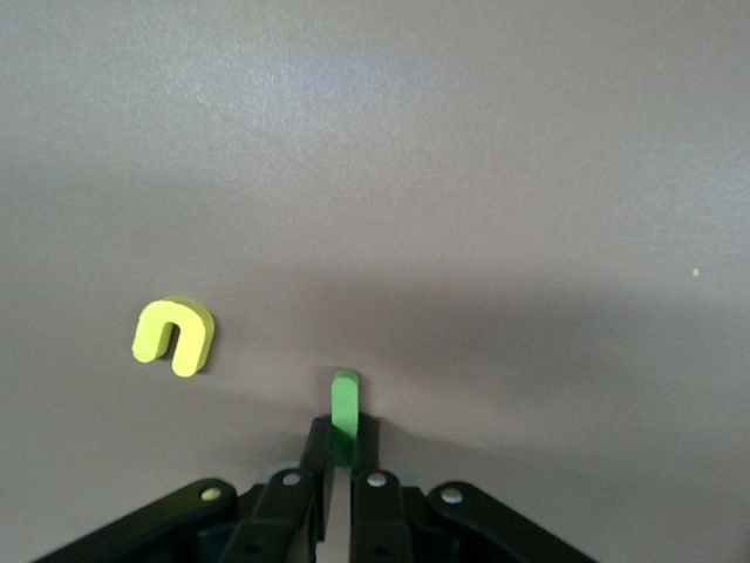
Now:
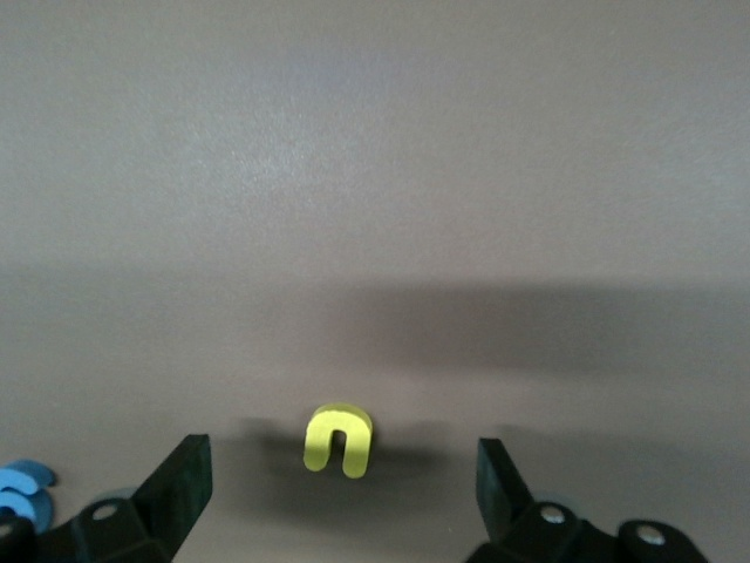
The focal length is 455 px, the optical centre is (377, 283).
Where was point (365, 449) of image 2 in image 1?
[197, 349]
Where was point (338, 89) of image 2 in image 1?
out of view
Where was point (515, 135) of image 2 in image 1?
[414, 38]
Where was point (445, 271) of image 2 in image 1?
[316, 175]
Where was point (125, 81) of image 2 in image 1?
out of view
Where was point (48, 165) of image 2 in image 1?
out of view
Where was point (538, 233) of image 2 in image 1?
[420, 153]
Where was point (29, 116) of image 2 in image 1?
out of view
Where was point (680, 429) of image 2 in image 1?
[527, 387]
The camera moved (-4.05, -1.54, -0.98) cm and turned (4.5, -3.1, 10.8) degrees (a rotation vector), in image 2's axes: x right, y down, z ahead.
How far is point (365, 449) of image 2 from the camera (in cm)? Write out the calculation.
Same point in image 1: (197, 349)
Lens distortion: small
Without the rotation = (197, 349) rotated by (-4.5, 3.1, -10.8) degrees = (241, 415)
Disparity in x = 241 - 365 = -124 px
Pixels from centre = 241 - 377 = -136 px
Depth = (focal length × move right - pixels from centre × move ahead) / disparity = (455 × (-4.05) - (-136) × (-0.98)) / (-124) = (-1842.75 - 133.28) / (-124) = -1976.03 / (-124) = 15.9 cm
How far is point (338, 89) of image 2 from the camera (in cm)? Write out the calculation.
Same point in image 1: out of view, so can't triangulate
Depth by eye ≈ 15.5 cm
